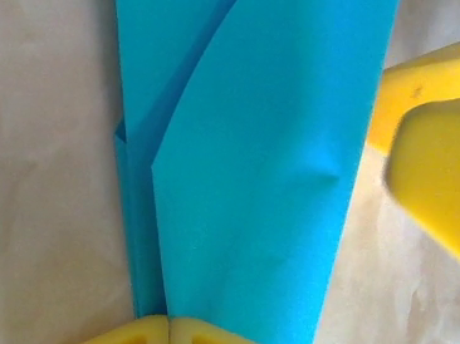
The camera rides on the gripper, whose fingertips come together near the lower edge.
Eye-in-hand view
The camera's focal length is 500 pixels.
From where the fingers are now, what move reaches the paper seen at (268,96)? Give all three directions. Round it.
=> Estimate: 0.02 metres right, 0.04 metres up and 0.02 metres forward.
